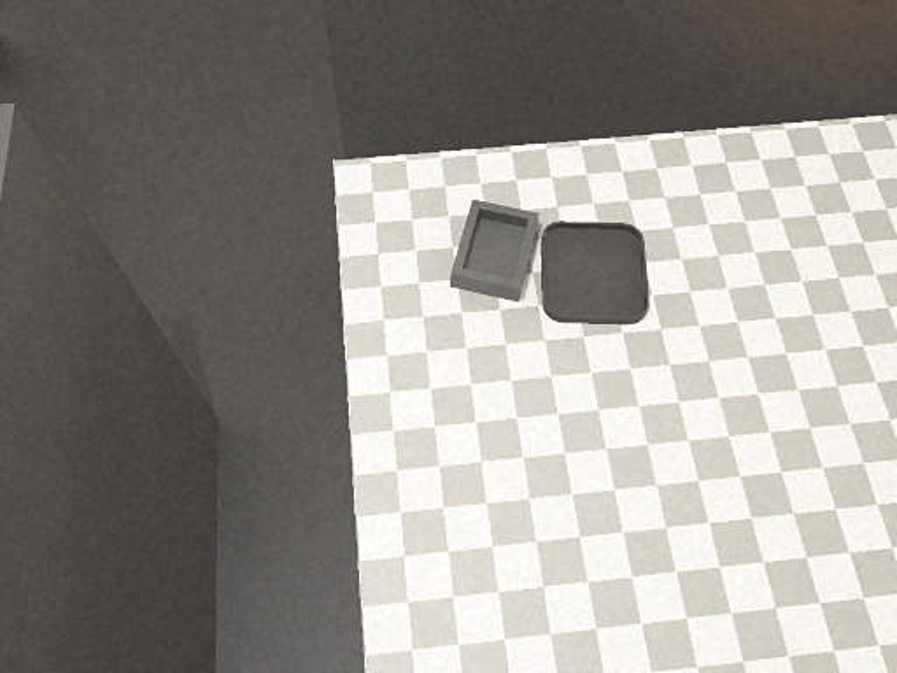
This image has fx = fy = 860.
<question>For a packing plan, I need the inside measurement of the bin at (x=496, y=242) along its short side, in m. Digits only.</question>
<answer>0.048</answer>
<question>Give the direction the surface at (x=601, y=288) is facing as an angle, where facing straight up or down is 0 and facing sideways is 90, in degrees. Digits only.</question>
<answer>0</answer>
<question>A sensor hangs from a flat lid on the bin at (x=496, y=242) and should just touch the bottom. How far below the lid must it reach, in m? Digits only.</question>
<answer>0.016</answer>
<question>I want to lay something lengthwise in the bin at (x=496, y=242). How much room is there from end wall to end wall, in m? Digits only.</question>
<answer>0.068</answer>
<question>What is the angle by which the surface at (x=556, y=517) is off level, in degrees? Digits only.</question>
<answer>0</answer>
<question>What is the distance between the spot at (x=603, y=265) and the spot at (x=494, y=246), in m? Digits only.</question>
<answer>0.105</answer>
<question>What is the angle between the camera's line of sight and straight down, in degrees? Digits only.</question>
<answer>26</answer>
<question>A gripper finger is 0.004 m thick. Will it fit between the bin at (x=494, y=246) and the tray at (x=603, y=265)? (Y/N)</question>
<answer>Y.</answer>
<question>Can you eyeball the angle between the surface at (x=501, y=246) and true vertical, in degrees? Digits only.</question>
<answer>90</answer>
